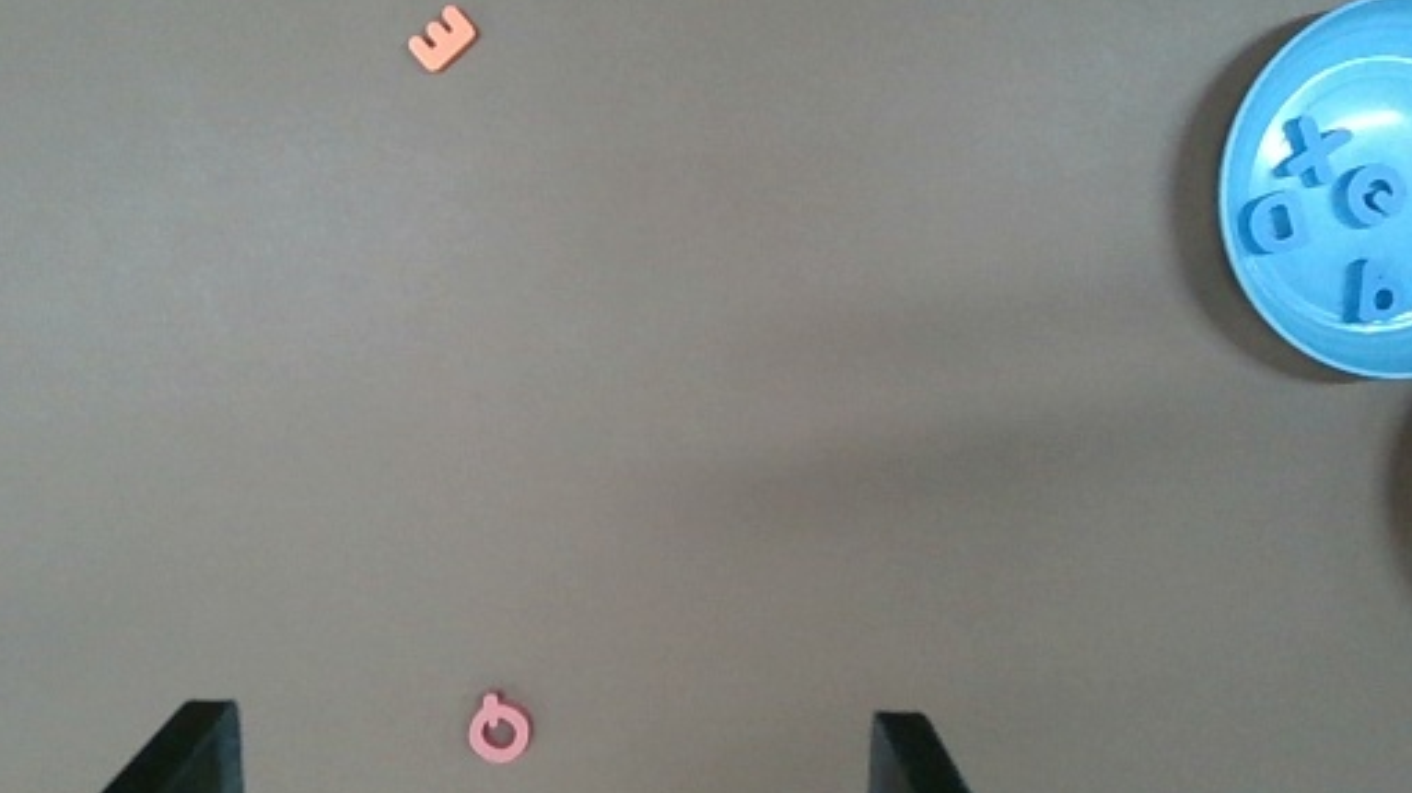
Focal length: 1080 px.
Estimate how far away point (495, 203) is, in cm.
56.3
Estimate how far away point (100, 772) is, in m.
0.59
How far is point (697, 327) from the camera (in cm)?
57.0
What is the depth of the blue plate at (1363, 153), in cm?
55.2
